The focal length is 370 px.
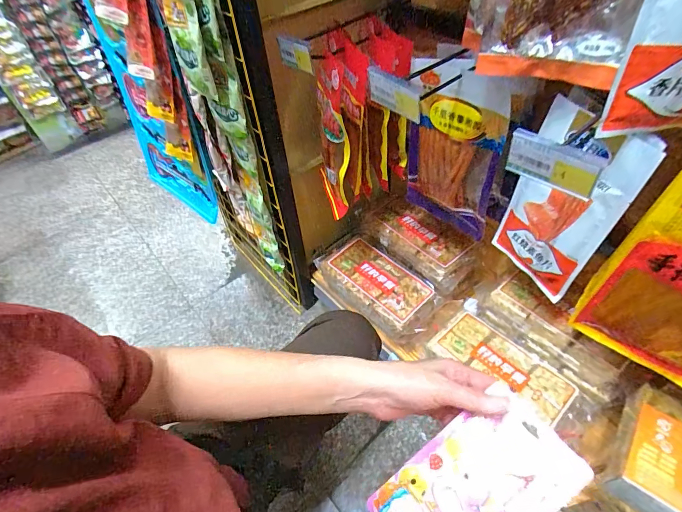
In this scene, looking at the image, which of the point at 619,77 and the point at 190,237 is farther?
the point at 190,237

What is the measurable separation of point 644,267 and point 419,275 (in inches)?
17.77

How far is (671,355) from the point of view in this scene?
487mm

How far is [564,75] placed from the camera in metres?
0.41

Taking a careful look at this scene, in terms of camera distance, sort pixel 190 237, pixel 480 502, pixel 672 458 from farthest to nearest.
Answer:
pixel 190 237, pixel 672 458, pixel 480 502

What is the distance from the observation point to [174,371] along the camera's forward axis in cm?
36.4

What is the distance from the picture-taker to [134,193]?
1612mm

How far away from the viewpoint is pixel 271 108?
70.8cm

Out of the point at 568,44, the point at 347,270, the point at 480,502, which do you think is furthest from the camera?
the point at 347,270

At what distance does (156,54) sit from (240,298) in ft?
2.30

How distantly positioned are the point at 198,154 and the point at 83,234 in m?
0.94

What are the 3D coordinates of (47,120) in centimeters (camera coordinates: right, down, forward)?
(-146.5, -67.7, 184.2)

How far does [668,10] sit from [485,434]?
1.315ft

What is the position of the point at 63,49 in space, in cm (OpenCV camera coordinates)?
(-125.2, -92.9, 166.0)

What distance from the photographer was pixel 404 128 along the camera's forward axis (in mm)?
718

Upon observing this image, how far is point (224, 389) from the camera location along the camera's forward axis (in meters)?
0.36

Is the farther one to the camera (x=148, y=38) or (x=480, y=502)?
(x=148, y=38)

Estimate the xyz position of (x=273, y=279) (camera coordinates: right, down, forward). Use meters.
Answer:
(-0.208, 0.073, 1.148)

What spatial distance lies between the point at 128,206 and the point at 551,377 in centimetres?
158.9

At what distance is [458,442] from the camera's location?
35.4 centimetres

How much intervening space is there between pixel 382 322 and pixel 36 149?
7.592 ft

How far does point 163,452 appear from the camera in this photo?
12.04 inches

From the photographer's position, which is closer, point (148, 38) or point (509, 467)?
point (509, 467)
